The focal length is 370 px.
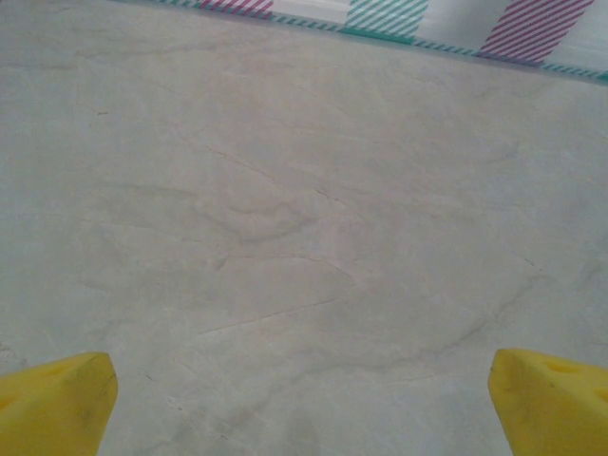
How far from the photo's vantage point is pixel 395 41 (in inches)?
18.13

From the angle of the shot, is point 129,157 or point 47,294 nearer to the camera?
point 47,294

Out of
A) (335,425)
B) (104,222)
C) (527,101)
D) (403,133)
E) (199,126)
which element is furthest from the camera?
(527,101)

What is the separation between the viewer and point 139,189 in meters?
0.295

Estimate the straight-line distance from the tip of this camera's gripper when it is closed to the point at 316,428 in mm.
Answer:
170

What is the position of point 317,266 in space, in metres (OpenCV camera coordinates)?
(0.015, 0.029, 0.288)

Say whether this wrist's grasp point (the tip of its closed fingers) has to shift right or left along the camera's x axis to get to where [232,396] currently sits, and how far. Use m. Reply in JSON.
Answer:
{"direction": "left", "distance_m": 0.043}

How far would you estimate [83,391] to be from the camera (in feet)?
0.266

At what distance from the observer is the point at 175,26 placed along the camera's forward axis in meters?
0.391

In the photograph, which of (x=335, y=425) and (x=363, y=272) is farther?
(x=363, y=272)

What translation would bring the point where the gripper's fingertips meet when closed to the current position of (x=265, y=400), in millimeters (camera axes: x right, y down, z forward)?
(-22, 75, 146)

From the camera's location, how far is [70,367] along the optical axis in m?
0.081

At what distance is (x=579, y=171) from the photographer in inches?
14.94

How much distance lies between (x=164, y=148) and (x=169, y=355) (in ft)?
0.562

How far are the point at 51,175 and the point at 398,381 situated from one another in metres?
0.303

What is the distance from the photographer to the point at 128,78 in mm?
348

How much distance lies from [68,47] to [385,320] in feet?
1.259

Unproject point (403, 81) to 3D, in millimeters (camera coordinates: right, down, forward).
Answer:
(114, -161, 404)

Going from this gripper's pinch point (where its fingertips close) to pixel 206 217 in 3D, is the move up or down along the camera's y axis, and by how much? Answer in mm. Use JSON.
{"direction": "up", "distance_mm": 45}

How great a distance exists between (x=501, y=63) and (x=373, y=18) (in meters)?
0.172

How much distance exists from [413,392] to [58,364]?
23.2 cm

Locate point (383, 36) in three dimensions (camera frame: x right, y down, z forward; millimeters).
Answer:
(104, -237, 455)

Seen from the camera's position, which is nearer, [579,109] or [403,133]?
[403,133]

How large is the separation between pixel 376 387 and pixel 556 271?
0.638 feet

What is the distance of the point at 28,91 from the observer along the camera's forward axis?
1.063 feet

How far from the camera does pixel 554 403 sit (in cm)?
7.2

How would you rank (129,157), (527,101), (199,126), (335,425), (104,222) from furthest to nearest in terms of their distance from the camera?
(527,101), (199,126), (129,157), (104,222), (335,425)
